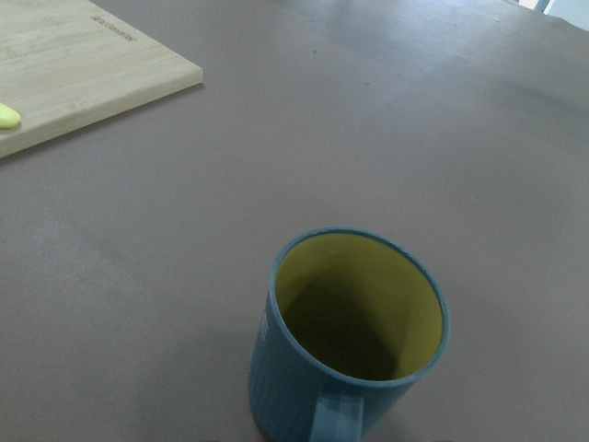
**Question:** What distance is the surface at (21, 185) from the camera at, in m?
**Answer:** 0.319 m

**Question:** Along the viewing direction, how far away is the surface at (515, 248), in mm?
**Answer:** 388 mm

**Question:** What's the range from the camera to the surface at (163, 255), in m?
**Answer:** 0.301 m

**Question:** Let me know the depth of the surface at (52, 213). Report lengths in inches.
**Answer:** 12.1 in

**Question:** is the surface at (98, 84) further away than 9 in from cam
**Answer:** yep

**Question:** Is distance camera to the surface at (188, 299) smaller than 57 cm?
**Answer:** yep

